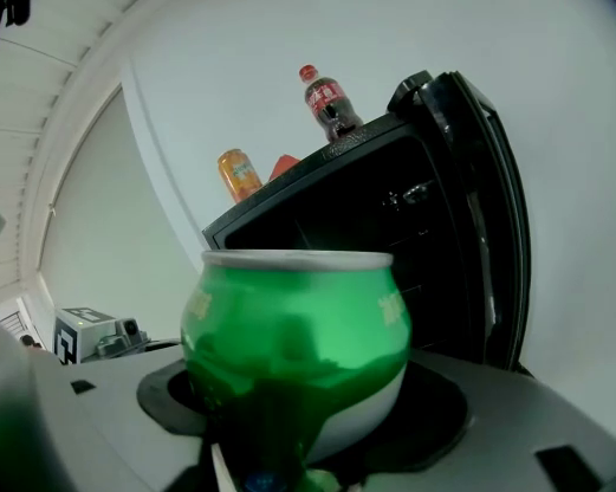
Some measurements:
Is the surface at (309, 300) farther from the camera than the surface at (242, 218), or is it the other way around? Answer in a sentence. Seen from the camera, of the surface at (309, 300) and the surface at (242, 218) the further one is the surface at (242, 218).
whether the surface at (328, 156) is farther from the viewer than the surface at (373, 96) nope
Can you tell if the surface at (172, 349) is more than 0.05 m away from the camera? yep
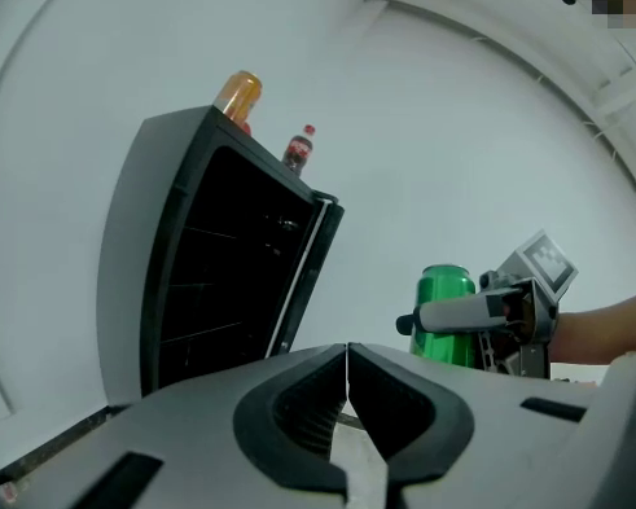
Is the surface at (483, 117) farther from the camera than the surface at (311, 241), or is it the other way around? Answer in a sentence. Seen from the camera, of the surface at (483, 117) and the surface at (311, 241) the further one is the surface at (483, 117).
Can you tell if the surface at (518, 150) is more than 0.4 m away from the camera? yep
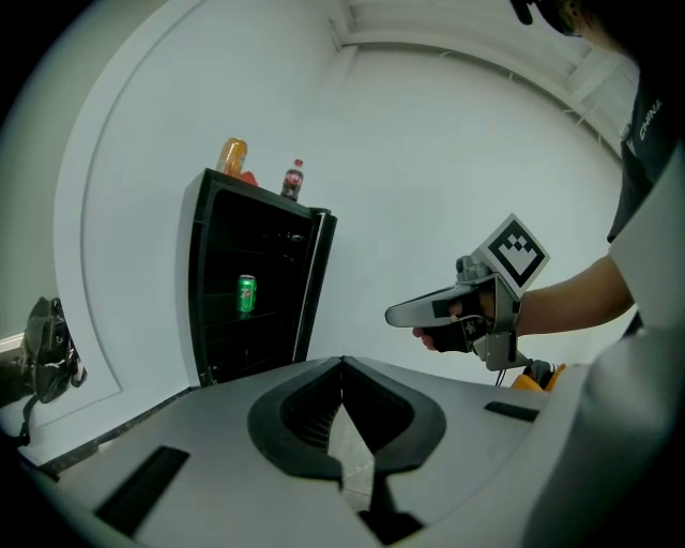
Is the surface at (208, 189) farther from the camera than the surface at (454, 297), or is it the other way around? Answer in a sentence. Seen from the camera, of the surface at (208, 189) and the surface at (454, 297) the further one is the surface at (208, 189).
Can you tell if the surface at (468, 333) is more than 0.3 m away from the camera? nope
